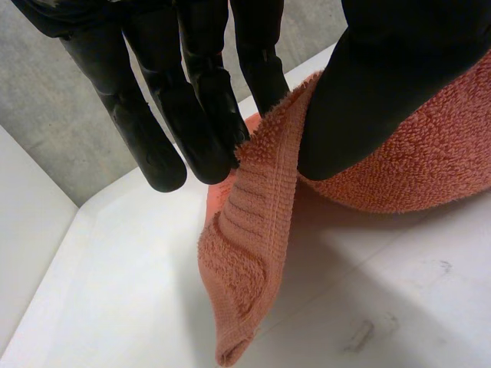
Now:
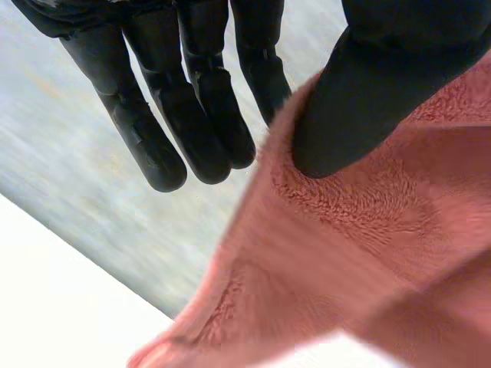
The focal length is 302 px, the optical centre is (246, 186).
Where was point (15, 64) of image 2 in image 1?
out of view
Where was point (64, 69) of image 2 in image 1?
out of view
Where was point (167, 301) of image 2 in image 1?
[38, 145]
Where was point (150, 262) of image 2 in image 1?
[25, 91]
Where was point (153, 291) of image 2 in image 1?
[22, 128]
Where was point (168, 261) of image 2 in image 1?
[49, 98]
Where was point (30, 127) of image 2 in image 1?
out of view
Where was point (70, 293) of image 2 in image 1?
out of view
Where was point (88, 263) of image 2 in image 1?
out of view
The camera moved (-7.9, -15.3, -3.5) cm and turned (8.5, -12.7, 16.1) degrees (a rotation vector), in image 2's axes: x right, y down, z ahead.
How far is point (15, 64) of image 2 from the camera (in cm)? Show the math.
Match in image 1: out of view, so can't triangulate
Estimated depth ≈ 58.0 cm
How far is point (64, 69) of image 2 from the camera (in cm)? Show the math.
Match in image 1: out of view, so can't triangulate
Estimated depth ≈ 59.2 cm
